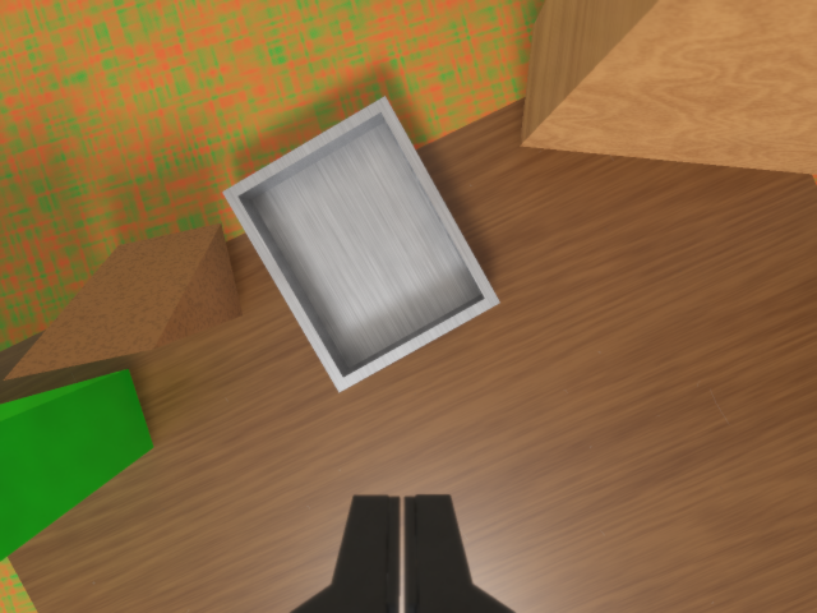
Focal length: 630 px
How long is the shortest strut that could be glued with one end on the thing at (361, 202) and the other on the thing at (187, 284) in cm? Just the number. 1.6
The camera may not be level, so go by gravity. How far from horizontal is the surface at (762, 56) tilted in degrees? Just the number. 90
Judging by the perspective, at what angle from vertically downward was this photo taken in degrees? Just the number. 5
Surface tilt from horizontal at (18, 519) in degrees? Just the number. 90
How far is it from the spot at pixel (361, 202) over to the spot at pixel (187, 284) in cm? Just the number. 10.5
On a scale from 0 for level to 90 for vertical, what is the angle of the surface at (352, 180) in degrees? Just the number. 0
